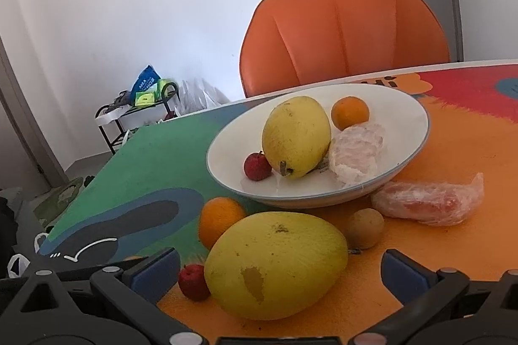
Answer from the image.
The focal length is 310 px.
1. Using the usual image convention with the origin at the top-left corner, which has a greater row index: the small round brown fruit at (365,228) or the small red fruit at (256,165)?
the small round brown fruit
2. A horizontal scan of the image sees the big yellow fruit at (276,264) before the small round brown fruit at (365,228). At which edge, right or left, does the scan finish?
right
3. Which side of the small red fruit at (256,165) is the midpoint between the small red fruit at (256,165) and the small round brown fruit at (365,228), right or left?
right
